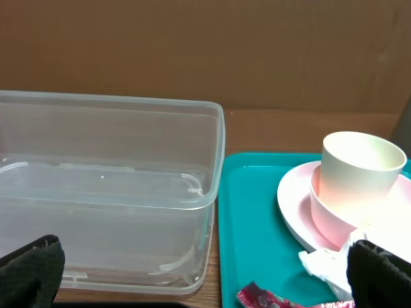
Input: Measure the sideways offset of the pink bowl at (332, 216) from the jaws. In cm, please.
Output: Right by 11.6 cm
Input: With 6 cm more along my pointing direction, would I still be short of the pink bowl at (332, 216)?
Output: Yep
